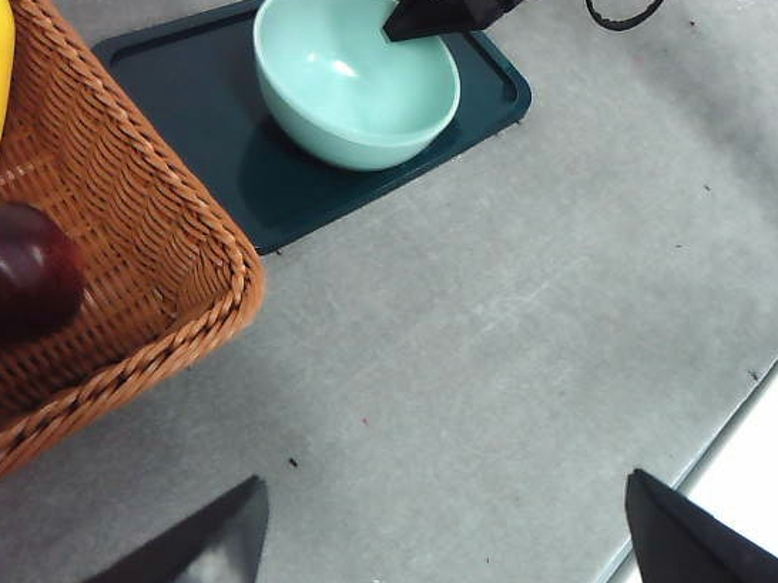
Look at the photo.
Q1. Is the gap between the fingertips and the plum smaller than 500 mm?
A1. Yes.

